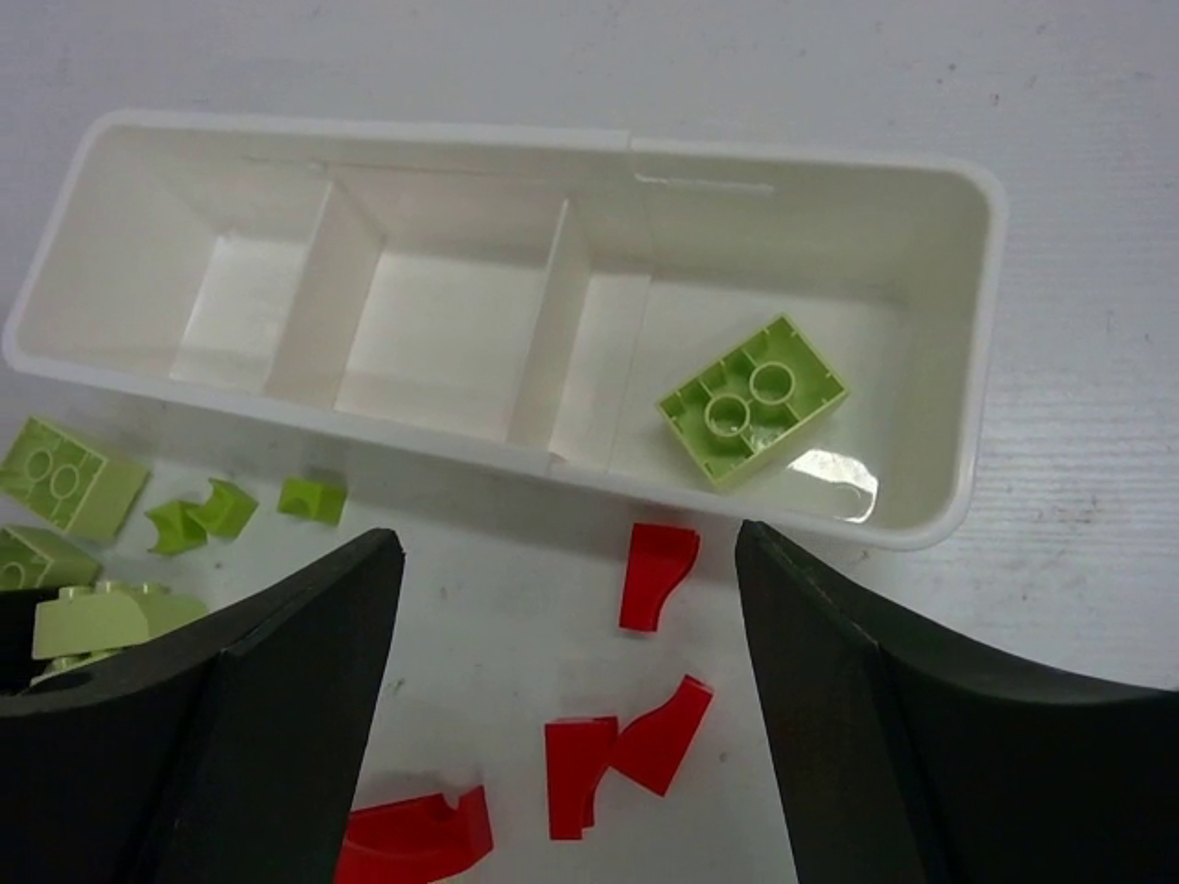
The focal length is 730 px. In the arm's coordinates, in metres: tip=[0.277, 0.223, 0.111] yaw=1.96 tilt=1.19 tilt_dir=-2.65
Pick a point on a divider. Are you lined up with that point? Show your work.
Divider: pixel (308, 367)
Going straight down, the gripper lands at: (639, 582)
Gap right in the image: about -0.110 m
Gap up in the image: about 0.077 m
Image right, in the arm's axes = (cos(yaw), sin(yaw)) = (cos(1.96), sin(1.96)) = (-0.379, 0.925)
Image up, in the arm's axes = (-sin(yaw), cos(yaw)) = (-0.925, -0.379)
Move = gap right * image right + gap up * image up = -0.110 * (-0.379, 0.925) + 0.077 * (-0.925, -0.379) = (-0.030, -0.131) m
Goal = tip + move = (0.277, 0.223) + (-0.030, -0.131) = (0.247, 0.092) m
Length of the move = sqrt((-0.030)^2 + (-0.131)^2) = 0.134 m
Lined up (within 0.02 m)? 0.134 >= 0.02, so no
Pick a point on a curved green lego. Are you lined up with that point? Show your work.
Curved green lego: pixel (227, 511)
Going straight down, the gripper lands at: (639, 582)
Gap right in the image: about -0.150 m
Gap up in the image: about 0.031 m
Image right, in the arm's axes = (cos(yaw), sin(yaw)) = (cos(1.96), sin(1.96)) = (-0.379, 0.925)
Image up, in the arm's axes = (-sin(yaw), cos(yaw)) = (-0.925, -0.379)
Move = gap right * image right + gap up * image up = -0.150 * (-0.379, 0.925) + 0.031 * (-0.925, -0.379) = (0.028, -0.150) m
Goal = tip + move = (0.277, 0.223) + (0.028, -0.150) = (0.305, 0.073) m
Length of the move = sqrt(0.028^2 + (-0.150)^2) = 0.153 m
Lined up (within 0.02 m)? 0.153 >= 0.02, so no
